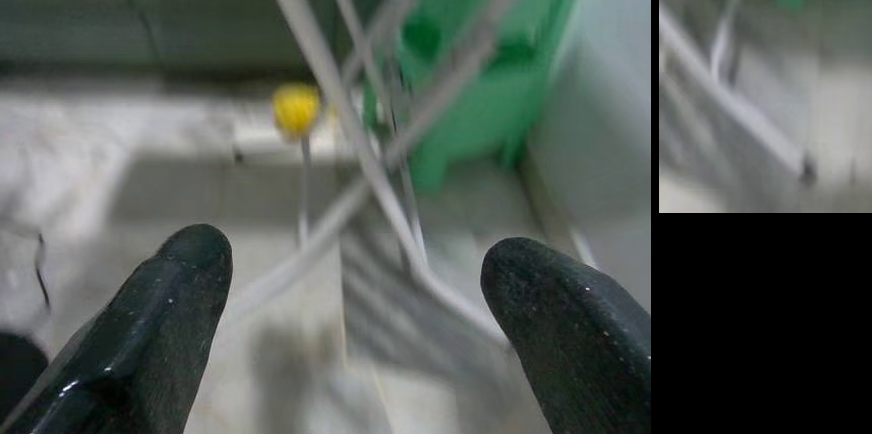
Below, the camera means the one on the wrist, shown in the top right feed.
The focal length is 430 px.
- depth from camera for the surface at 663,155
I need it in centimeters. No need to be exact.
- The surface at 663,155 sits about 79 cm away.
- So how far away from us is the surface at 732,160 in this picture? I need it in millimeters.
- Maybe 792 mm.
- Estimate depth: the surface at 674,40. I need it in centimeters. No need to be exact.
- Depth: 64 cm.
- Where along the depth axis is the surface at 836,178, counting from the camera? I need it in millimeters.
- Its depth is about 790 mm.
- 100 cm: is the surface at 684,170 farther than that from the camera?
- no
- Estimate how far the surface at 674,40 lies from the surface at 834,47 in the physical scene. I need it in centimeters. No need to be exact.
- ~40 cm
